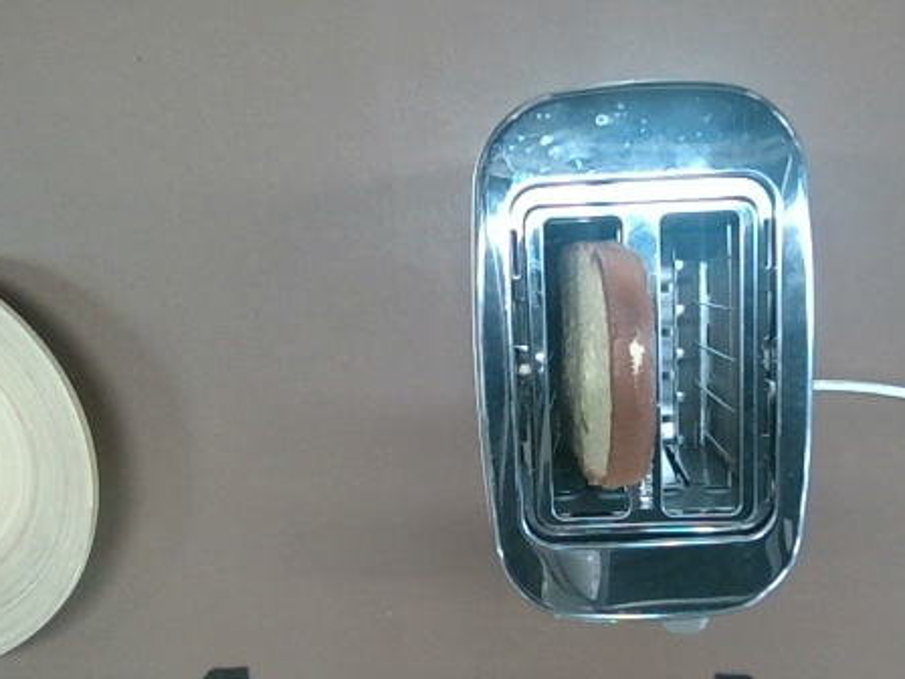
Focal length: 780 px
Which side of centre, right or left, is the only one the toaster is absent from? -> Left
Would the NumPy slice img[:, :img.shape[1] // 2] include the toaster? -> No
